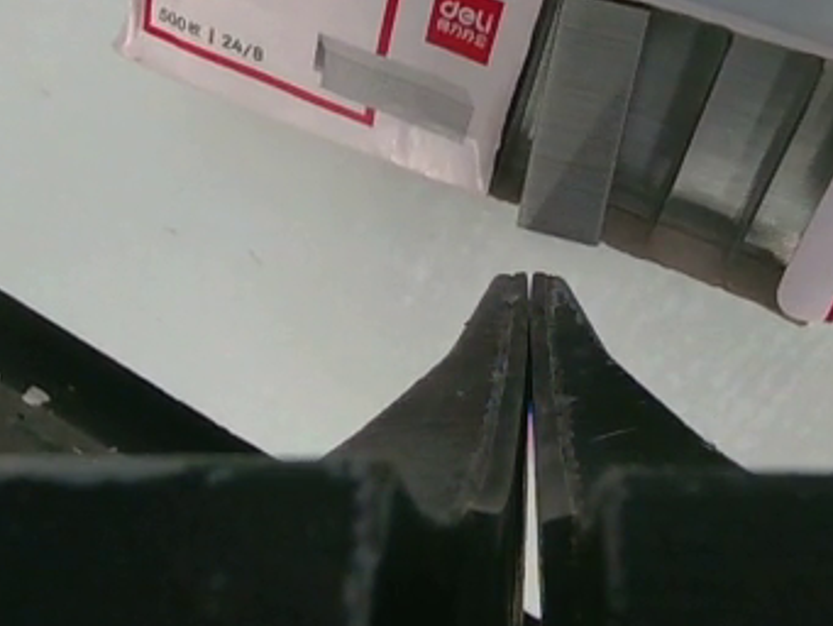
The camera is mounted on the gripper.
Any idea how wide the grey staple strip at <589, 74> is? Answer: about 1.2 cm
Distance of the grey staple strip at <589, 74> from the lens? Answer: about 13.6 cm
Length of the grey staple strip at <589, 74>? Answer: about 3.6 cm
